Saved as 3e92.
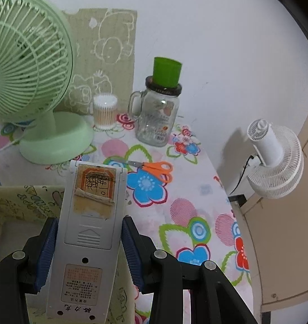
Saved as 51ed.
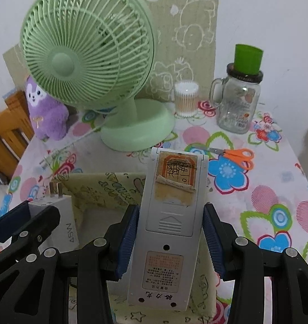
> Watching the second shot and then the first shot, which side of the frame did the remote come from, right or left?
right
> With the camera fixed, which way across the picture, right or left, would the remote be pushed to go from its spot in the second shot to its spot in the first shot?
left
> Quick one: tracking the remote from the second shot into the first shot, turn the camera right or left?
left
